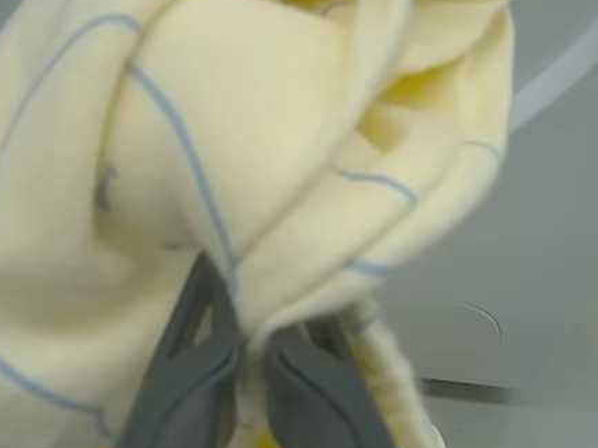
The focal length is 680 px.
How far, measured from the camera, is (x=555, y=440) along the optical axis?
2.106ft

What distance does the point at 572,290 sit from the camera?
548 mm

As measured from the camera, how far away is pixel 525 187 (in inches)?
18.67

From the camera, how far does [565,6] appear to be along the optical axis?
399mm

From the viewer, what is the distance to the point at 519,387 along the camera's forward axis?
675 mm

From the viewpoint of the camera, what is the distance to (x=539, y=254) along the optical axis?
520 mm
